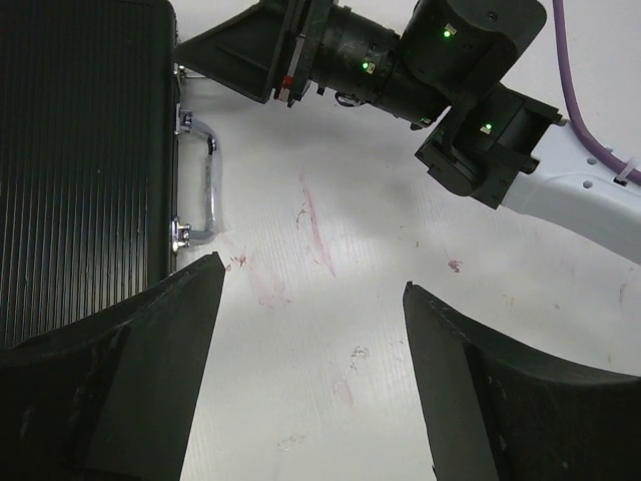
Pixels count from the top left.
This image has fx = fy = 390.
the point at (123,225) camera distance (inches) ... 11.7
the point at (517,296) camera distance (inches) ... 17.4
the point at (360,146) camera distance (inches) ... 16.6
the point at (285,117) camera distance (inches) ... 16.0
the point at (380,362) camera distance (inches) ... 15.6
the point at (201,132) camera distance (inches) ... 14.6
